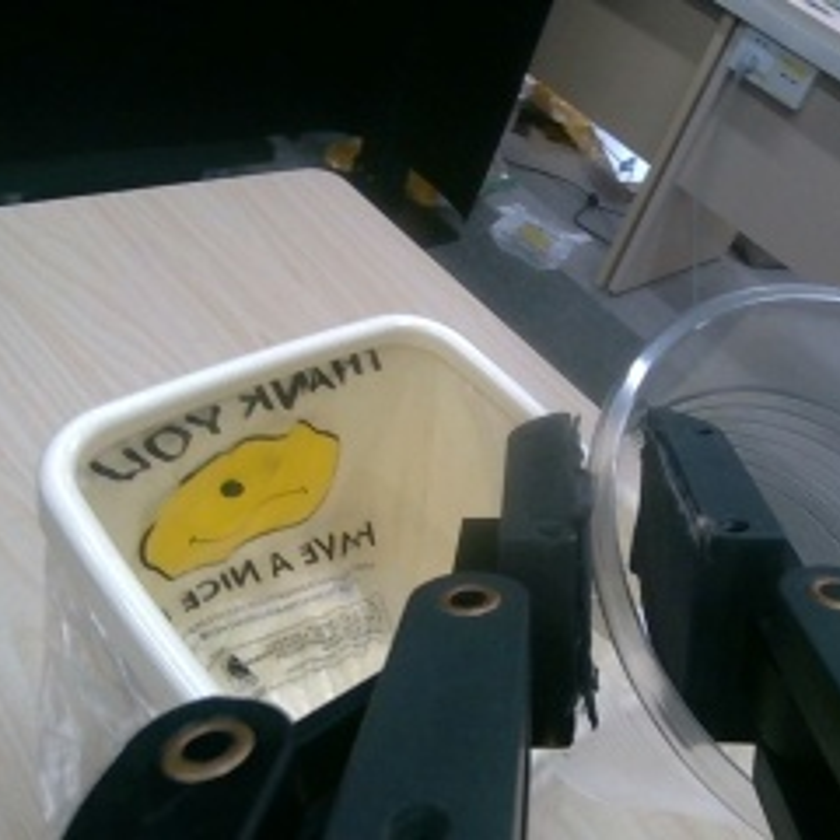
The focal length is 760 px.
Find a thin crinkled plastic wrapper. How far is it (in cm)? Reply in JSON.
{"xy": [264, 491], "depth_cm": 30.3}
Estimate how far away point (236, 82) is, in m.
1.315
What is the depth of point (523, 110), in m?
2.356
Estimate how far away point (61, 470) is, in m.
0.199
